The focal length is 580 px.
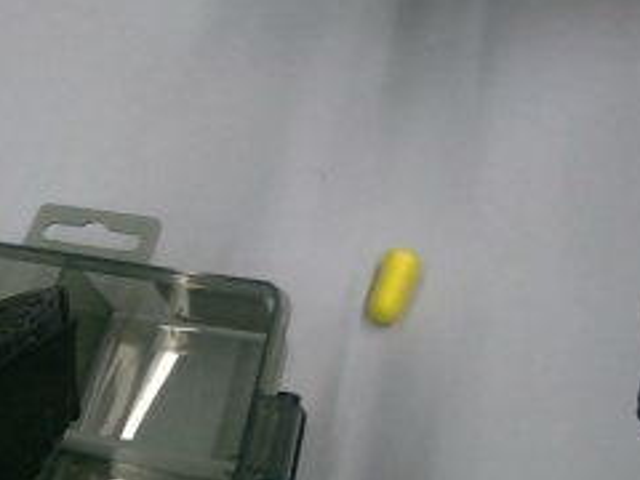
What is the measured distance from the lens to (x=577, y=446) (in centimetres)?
17.5

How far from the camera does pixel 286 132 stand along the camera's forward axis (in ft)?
0.796

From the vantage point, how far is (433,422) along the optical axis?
181mm

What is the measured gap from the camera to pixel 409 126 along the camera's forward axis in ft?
0.789

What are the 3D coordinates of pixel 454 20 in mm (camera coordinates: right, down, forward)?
(61, -100, 270)

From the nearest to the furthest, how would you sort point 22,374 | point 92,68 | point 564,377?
point 22,374 < point 564,377 < point 92,68

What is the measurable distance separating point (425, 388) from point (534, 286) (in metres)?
0.054

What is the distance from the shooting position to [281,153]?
0.237 meters

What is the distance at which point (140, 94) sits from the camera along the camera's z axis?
258 millimetres

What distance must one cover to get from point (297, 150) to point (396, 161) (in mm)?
40

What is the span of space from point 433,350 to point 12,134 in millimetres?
200

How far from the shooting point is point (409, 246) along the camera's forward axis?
213mm

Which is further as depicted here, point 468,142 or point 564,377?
point 468,142

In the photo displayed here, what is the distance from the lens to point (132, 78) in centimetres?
26.3

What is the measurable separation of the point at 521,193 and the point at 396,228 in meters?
0.050

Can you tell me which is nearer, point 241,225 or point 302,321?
point 302,321

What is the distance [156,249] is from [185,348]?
43 millimetres

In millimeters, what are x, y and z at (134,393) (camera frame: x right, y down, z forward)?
(-61, 51, 188)

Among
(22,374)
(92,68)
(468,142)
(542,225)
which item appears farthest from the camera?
(92,68)

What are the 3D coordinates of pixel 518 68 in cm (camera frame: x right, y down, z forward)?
(8.5, -7.3, 25.3)

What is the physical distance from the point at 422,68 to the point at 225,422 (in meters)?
0.170

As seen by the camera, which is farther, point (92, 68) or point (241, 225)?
point (92, 68)

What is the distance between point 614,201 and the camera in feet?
0.715
